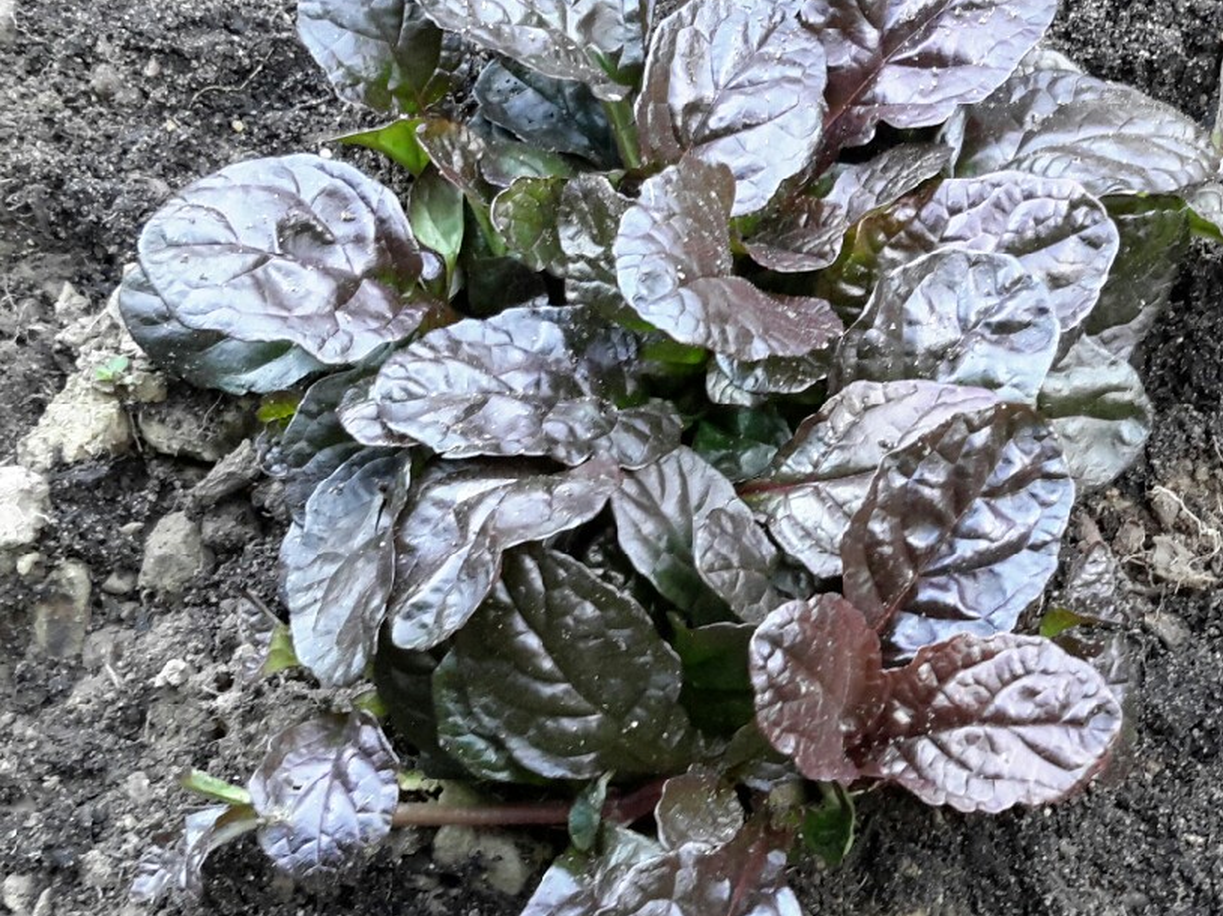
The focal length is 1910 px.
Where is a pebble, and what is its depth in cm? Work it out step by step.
Location: (62, 613)
Opposite edges: (53, 656), (72, 559)
Apparent size = √((72 − 53)² + (656 − 559)²) = 99 px
Actual size ≈ 2.4 cm
Depth = focal length × actual size / apparent size = 1910 × 2.4 / 99 = 46.3 cm
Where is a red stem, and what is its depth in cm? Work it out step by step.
Location: (526, 813)
Opposite edges: (394, 819), (655, 804)
Apparent size = √((655 − 394)² + (819 − 804)²) = 261 px
Actual size ≈ 5.7 cm
Depth = focal length × actual size / apparent size = 1910 × 5.7 / 261 = 41.7 cm
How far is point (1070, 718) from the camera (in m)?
0.380
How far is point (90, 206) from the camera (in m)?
0.499
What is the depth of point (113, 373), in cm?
47.6
